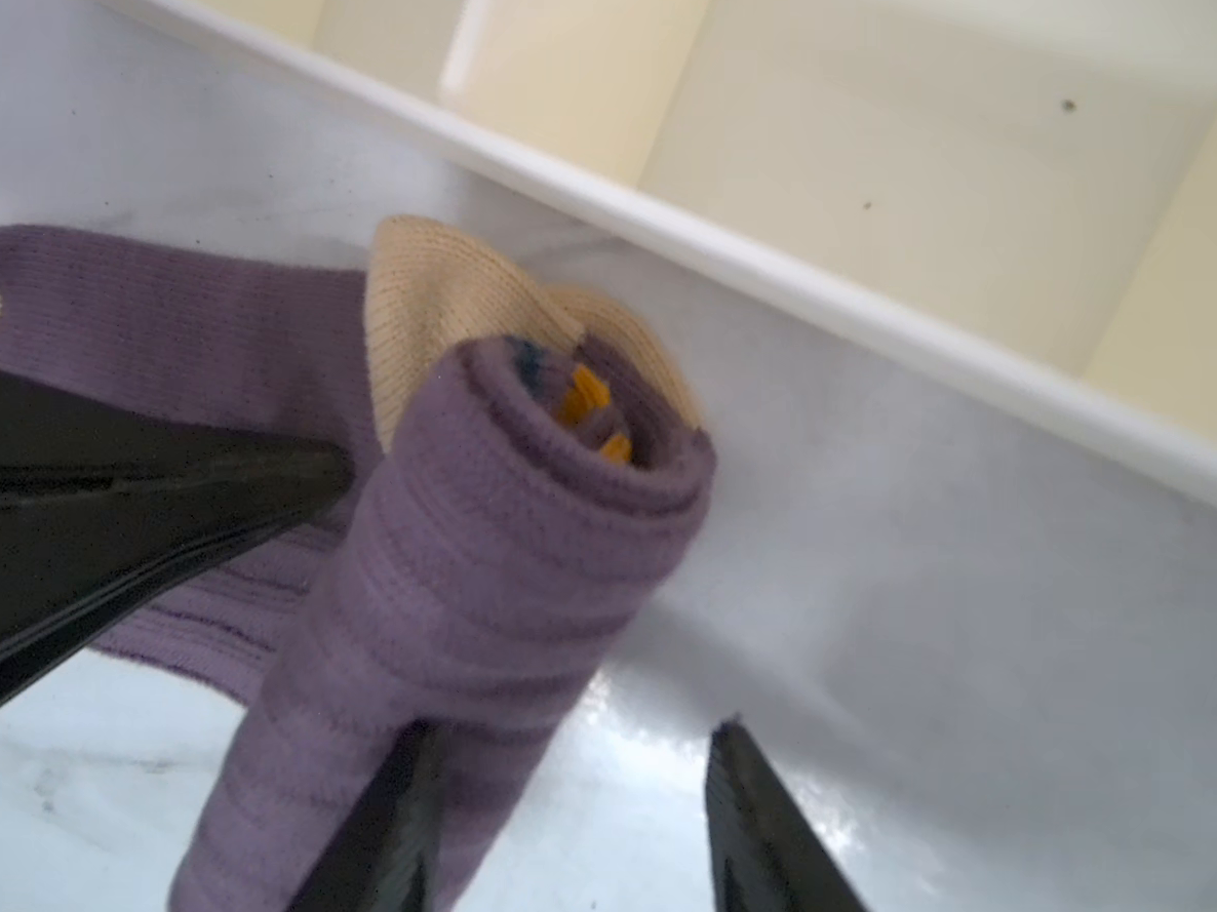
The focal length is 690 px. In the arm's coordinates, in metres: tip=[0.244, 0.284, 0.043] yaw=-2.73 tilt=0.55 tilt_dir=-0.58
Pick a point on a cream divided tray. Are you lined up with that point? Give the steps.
Cream divided tray: pixel (1096, 88)
Where the gripper would land: (618, 671)
Offset right in the picture ≈ 0.070 m
Offset up in the picture ≈ 0.087 m
Picture right, in the arm's axes = (cos(yaw), sin(yaw)) = (cos(-2.73), sin(-2.73)) = (-0.916, -0.400)
Picture up, in the arm's axes = (-sin(yaw), cos(yaw)) = (0.400, -0.916)
Move = offset right × picture right + offset up × picture up = 0.070 × (-0.916, -0.400) + 0.087 × (0.400, -0.916) = (-0.029, -0.108) m
Goal = tip + move = (0.244, 0.284) + (-0.029, -0.108) = (0.215, 0.176) m
Distance to move = √((-0.029)² + (-0.108)²) = 0.112 m
Lined up (within 0.02 m)? 0.112 ≥ 0.02, so no
